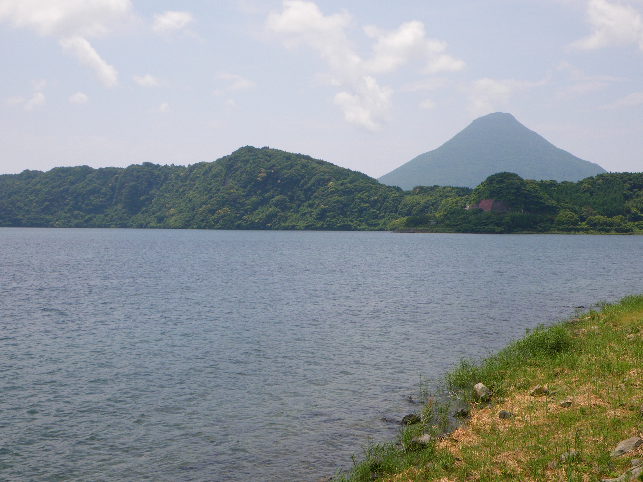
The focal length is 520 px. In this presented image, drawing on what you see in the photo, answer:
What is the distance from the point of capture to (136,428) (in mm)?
18224

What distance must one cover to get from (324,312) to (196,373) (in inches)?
699

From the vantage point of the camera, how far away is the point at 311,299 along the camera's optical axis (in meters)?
48.4

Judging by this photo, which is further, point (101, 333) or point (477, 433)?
point (101, 333)

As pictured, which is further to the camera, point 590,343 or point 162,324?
point 162,324

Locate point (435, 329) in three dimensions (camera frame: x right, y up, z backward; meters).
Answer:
(7.51, -5.81, -33.97)

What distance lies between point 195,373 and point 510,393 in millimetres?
14154

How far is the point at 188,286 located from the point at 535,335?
4278cm

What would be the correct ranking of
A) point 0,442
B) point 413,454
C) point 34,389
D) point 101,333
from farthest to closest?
point 101,333 > point 34,389 > point 0,442 > point 413,454

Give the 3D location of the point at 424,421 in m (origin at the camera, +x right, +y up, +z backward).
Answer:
(3.44, -6.00, -17.23)

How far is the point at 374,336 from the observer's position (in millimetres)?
32138

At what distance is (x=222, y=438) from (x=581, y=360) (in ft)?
45.7

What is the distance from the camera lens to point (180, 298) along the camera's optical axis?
49375mm

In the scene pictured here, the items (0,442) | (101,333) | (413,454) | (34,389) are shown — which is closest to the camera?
(413,454)

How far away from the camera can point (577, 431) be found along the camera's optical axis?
12.6 metres

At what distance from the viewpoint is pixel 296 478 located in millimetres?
14481

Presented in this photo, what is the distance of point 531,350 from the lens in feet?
77.5

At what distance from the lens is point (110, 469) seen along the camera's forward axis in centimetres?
1518

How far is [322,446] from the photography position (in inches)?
647

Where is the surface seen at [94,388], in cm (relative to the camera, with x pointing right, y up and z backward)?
(-964, -628, -2258)

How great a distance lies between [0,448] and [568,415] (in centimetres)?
1710

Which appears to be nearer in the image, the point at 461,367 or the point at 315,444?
the point at 315,444

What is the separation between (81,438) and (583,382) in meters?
16.8
